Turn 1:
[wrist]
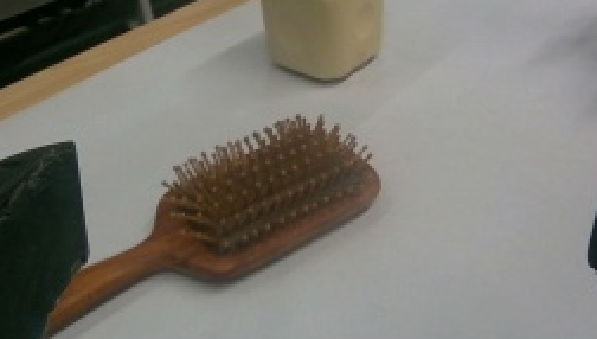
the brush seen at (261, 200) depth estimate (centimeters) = 29.2
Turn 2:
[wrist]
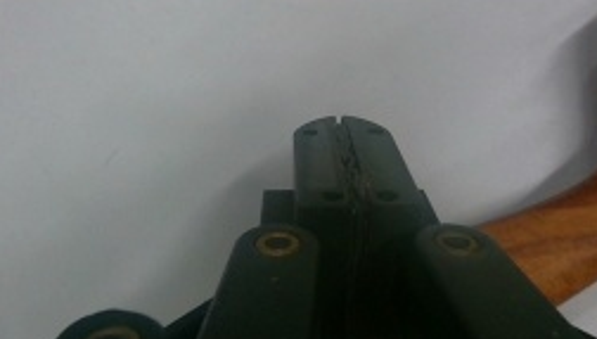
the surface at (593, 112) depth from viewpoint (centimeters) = 12.2
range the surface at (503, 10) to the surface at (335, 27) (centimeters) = 4.4
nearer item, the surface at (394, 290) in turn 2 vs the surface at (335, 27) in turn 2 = surface at (394, 290) in turn 2
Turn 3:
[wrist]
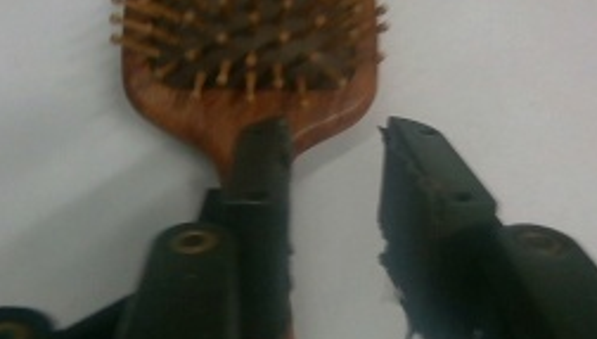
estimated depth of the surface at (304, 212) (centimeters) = 17.1
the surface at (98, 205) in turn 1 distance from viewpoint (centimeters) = 33.8
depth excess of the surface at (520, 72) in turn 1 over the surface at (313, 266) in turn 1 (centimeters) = 13.9
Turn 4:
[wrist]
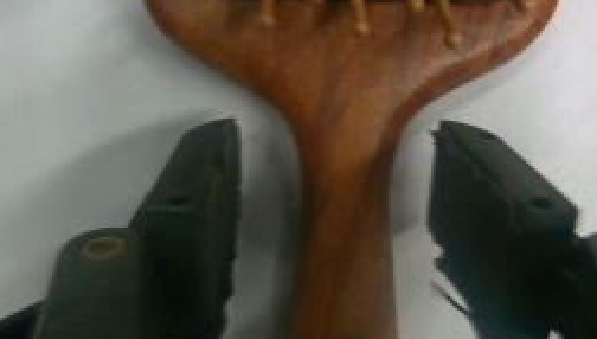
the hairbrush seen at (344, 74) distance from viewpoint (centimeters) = 8.8
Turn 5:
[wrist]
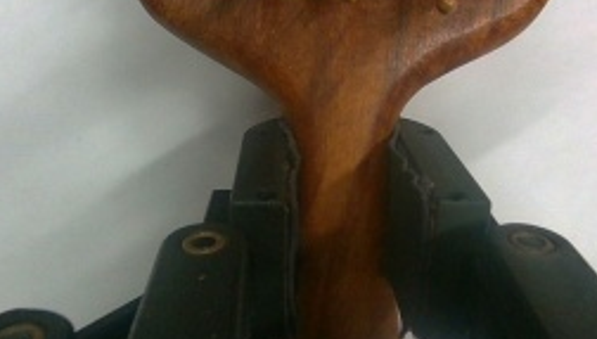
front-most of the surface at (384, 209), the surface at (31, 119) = surface at (384, 209)
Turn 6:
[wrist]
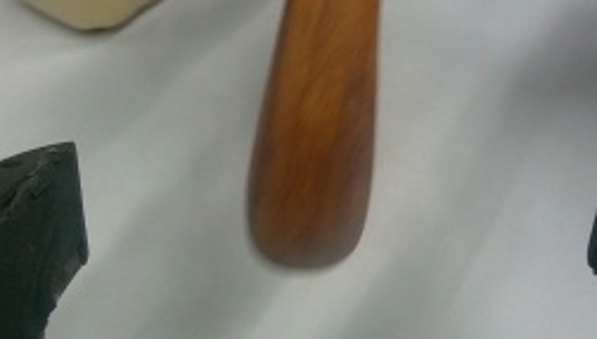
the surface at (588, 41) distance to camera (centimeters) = 28.0
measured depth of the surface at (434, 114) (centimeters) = 24.4
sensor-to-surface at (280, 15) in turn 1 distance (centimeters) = 41.3
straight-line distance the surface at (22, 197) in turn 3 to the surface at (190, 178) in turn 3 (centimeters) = 5.3
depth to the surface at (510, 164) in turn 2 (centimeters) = 12.0
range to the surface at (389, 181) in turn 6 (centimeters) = 22.1
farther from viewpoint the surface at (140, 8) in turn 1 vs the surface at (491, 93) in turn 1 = surface at (140, 8) in turn 1
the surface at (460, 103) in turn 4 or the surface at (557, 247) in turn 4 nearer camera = surface at (557, 247) in turn 4
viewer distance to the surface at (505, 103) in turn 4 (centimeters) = 11.5
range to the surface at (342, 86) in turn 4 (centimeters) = 8.8
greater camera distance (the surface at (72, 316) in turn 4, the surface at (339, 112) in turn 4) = surface at (339, 112) in turn 4
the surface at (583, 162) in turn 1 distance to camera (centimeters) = 33.7
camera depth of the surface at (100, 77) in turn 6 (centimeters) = 24.6
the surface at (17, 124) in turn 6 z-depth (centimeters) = 22.7
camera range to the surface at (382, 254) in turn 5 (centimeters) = 9.0
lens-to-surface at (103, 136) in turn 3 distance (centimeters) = 16.8
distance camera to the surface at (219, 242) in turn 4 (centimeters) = 7.9
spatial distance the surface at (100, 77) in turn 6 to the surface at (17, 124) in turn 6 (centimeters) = 4.3
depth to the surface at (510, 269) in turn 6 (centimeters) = 20.2
